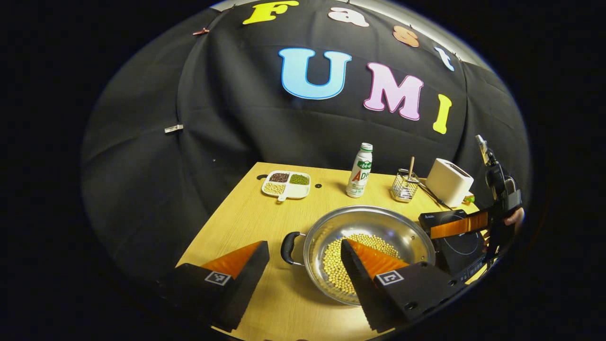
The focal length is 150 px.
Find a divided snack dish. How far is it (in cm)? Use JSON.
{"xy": [276, 187], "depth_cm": 50.0}
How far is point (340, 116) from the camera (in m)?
0.645
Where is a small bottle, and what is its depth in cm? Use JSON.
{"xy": [362, 162], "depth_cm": 44.6}
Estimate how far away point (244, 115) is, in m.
0.621
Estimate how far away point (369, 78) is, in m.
0.542
